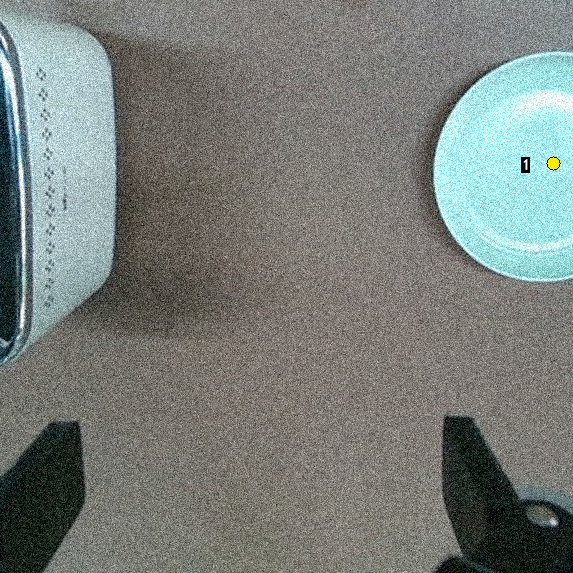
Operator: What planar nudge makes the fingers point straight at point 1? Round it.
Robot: 9 inches to the right, 3 inches up
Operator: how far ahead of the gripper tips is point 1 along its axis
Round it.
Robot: 15 inches
